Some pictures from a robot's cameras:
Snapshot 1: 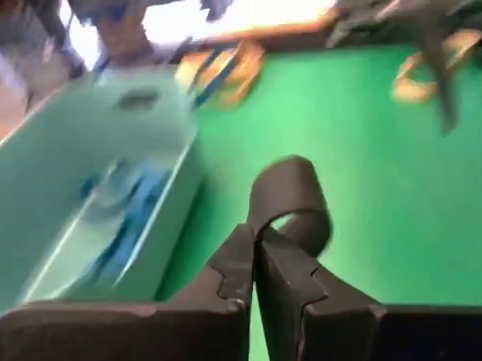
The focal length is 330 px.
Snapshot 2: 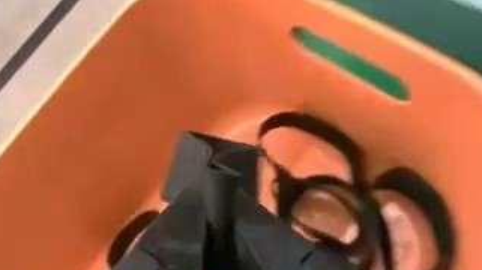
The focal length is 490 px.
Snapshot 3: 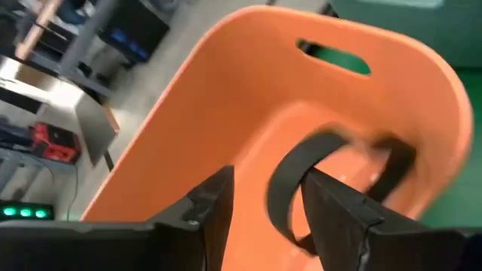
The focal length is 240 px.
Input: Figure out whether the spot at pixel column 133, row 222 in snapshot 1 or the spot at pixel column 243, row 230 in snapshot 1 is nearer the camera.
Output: spot at pixel column 243, row 230 in snapshot 1
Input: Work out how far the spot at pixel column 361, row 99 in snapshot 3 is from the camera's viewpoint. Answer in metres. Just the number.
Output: 0.181
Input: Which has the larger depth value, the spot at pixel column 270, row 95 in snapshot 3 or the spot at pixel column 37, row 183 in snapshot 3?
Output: spot at pixel column 37, row 183 in snapshot 3
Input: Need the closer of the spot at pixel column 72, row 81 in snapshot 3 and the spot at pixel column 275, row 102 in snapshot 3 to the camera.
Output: spot at pixel column 275, row 102 in snapshot 3
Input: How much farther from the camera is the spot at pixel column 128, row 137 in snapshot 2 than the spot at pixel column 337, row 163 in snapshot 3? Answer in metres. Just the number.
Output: 0.049
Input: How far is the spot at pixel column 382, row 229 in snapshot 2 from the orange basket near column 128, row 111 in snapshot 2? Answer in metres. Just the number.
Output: 0.147
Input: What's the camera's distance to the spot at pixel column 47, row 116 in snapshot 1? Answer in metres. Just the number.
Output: 0.362
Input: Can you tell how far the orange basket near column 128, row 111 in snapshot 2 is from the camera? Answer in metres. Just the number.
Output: 0.260
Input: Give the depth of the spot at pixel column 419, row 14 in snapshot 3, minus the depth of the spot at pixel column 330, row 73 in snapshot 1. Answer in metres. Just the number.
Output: -0.335
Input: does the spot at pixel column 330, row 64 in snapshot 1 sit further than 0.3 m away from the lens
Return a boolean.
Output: true
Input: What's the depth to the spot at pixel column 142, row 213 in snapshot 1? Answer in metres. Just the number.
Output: 0.336
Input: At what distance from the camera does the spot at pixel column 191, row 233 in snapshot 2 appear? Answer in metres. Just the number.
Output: 0.080
